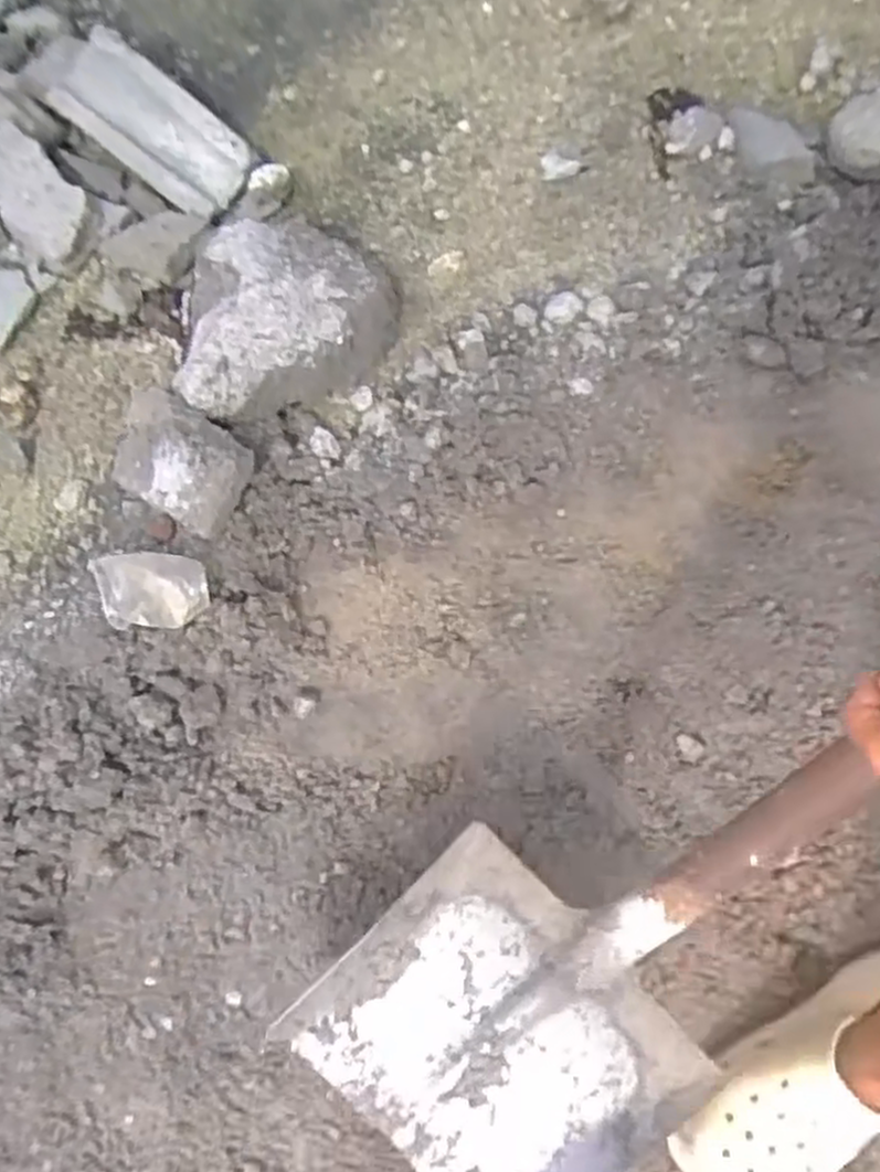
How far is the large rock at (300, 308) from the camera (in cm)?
81.6
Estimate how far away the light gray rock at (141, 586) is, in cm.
74.3
